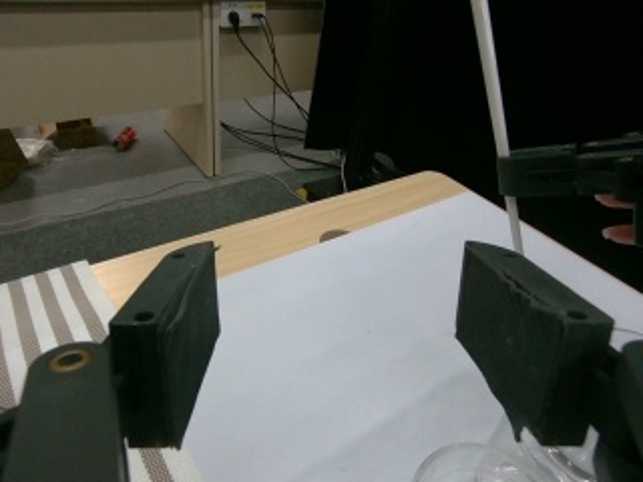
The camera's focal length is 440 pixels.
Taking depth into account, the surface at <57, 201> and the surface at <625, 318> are 172 cm apart.
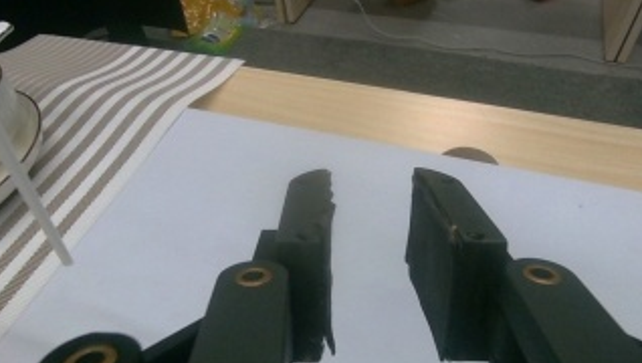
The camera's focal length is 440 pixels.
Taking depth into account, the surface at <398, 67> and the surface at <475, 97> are 29 cm apart.
